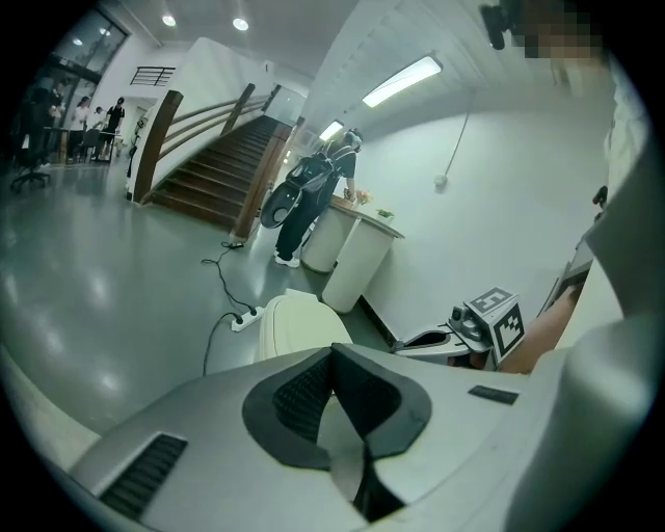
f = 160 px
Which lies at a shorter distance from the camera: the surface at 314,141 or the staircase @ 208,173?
The staircase @ 208,173 is the nearer one.
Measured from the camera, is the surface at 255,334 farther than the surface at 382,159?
no
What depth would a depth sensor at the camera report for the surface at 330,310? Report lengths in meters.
Depth: 0.49 meters.
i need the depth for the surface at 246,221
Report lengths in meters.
I'd say 1.60 meters.
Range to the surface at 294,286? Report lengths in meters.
The surface at 294,286 sits about 1.33 meters away.
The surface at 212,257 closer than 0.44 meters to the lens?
no
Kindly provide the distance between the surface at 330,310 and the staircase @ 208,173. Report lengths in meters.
It's about 2.77 meters.
